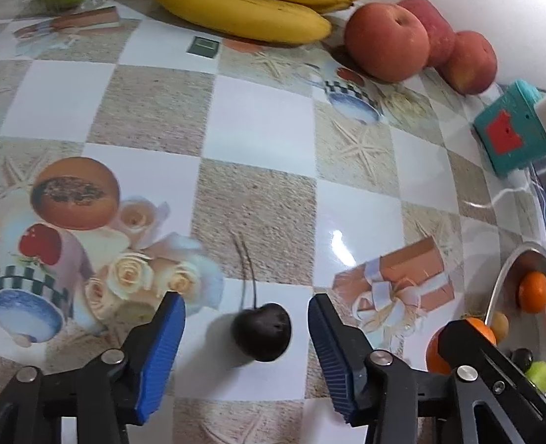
Is the spot at (482, 250) or the spot at (151, 73) the nearer one?

spot at (151, 73)

Looking at this photo, is the spot at (273, 331) or the spot at (444, 416) farther from where the picture was taken?

spot at (273, 331)

How far away does the spot at (136, 160) sit from the point where this was shot in mm? Digits only.

147

I want to know how far the spot at (334, 261) is from the camera. Answer in mm. Digits only.

167

Depth of the spot at (325, 28) from the viewer in mm? Digits only.

199

